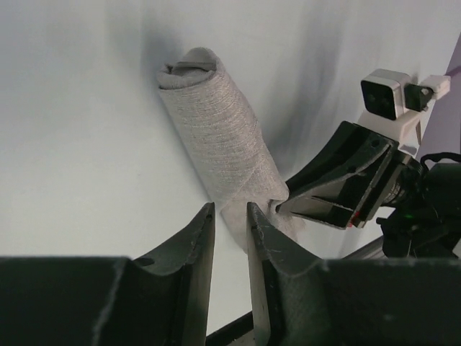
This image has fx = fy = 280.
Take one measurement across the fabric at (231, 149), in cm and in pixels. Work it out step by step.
Actual span ≈ 6.3 cm
Edge pixels: (196, 167), (261, 135)
Span in pixels = √((261 - 196)² + (167 - 135)²) = 72 px
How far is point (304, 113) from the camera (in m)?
0.342
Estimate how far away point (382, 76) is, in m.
0.268
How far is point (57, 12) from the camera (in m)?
0.162
